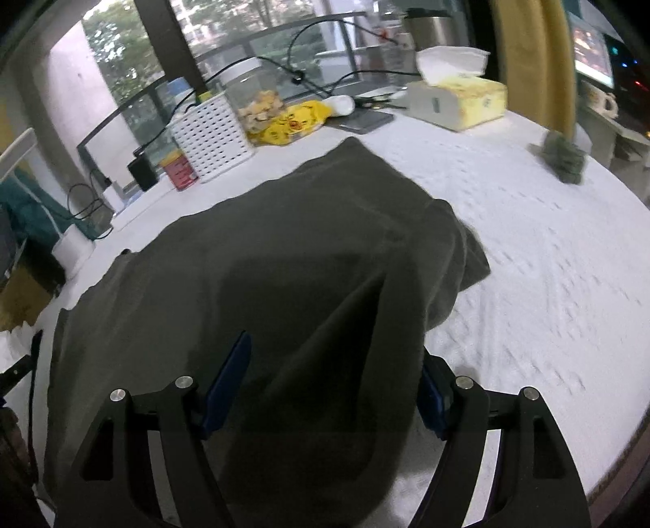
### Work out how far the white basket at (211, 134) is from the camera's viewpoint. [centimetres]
29.5 centimetres

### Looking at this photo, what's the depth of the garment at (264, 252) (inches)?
6.7 inches

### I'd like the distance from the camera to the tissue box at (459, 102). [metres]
0.195 metres

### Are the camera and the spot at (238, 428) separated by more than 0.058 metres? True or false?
true

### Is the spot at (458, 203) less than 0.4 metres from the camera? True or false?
true

